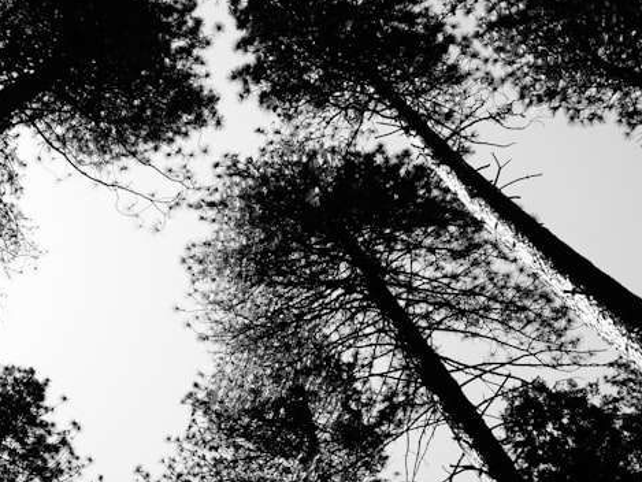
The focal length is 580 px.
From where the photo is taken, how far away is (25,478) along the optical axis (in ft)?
35.1

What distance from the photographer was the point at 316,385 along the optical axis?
29.5 ft

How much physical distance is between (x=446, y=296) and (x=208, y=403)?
195 inches

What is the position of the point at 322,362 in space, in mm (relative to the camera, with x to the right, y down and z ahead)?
(-8, 1950, 8867)

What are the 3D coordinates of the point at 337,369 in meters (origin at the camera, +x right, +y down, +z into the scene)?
(0.23, 2.06, 8.87)

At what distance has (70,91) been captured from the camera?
9275 millimetres

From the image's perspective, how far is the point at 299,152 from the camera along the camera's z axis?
1076cm

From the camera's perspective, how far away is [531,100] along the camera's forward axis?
439 inches

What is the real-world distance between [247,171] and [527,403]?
641cm

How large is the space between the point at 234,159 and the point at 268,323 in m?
3.02

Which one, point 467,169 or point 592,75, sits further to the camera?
point 592,75

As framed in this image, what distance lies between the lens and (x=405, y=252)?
9.74 metres

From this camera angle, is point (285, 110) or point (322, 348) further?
point (285, 110)

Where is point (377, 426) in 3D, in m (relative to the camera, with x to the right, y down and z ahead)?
(0.72, 2.50, 7.43)

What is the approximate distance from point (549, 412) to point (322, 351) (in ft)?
15.3

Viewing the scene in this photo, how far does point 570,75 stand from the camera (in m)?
11.1

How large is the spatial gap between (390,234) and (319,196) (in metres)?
1.33

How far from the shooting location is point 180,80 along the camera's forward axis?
980cm

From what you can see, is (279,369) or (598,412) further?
(598,412)

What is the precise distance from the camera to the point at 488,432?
629 centimetres

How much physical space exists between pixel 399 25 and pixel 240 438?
25.2ft
